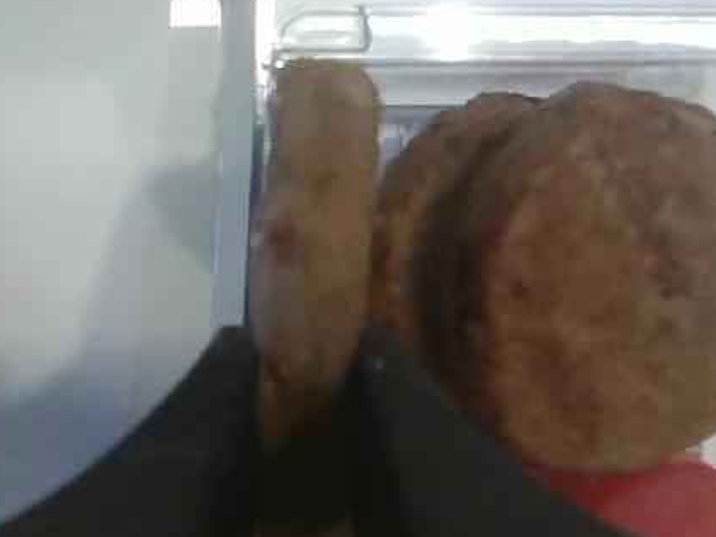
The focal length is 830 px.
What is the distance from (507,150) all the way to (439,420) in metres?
0.095

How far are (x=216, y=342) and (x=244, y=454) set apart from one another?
0.061ft

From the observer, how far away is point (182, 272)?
0.715 ft

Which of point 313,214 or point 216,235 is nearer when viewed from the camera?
point 313,214

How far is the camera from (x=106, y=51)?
206mm

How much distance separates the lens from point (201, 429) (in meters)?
0.087

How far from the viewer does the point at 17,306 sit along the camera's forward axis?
211 millimetres

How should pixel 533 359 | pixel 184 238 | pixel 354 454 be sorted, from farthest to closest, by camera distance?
pixel 184 238
pixel 533 359
pixel 354 454

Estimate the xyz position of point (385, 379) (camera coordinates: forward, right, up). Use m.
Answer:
(0.101, 0.003, -0.013)

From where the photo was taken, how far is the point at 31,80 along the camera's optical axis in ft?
0.668

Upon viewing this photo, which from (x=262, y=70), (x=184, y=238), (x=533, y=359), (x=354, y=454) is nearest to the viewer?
(x=354, y=454)

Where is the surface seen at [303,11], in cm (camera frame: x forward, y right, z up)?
(21.5, -1.4, 6.8)

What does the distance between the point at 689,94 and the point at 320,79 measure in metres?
0.150

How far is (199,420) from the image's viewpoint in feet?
0.293

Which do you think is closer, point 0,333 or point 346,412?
point 346,412

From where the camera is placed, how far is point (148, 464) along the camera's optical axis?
7.9cm

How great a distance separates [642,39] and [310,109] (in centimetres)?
14.5

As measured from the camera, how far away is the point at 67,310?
213 mm

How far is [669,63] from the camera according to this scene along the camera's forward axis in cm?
23.7

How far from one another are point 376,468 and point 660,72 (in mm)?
184

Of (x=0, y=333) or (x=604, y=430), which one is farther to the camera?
(x=0, y=333)

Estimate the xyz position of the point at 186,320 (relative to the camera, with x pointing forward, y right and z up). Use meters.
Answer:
(0.220, -0.046, -0.014)

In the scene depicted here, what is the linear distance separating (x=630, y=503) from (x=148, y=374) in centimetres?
12.2
